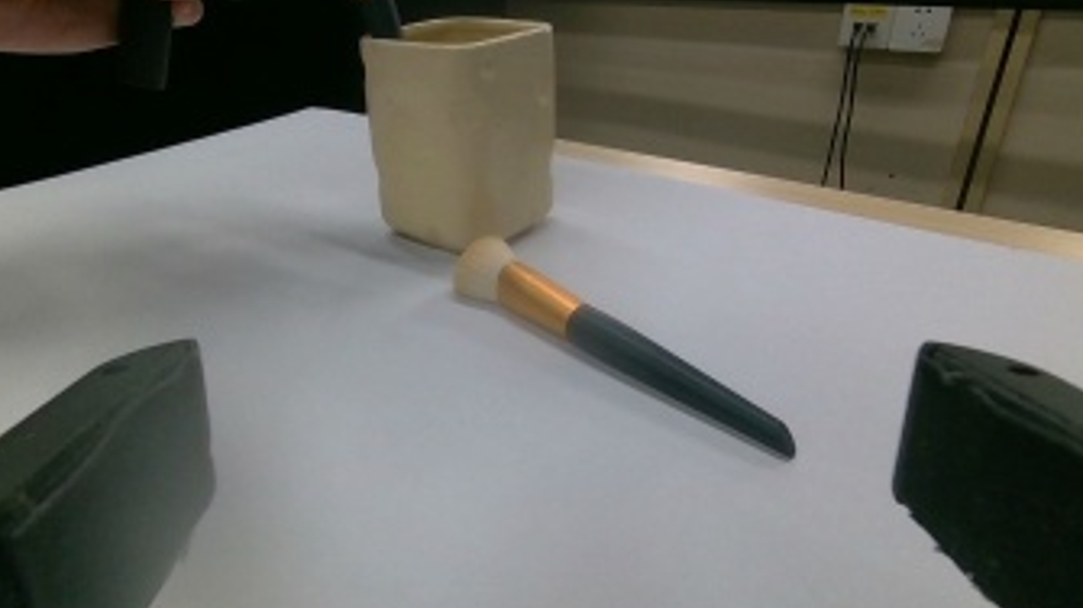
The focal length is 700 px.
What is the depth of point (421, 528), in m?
0.21
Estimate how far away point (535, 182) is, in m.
0.38
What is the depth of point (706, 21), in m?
1.45
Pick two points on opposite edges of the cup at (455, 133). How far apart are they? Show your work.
Physical span ~ 9.6 cm
Edge pixels: (373, 140), (553, 126)
Span in the image = sqrt((553 - 373)**2 + (140 - 126)**2) = 181 px
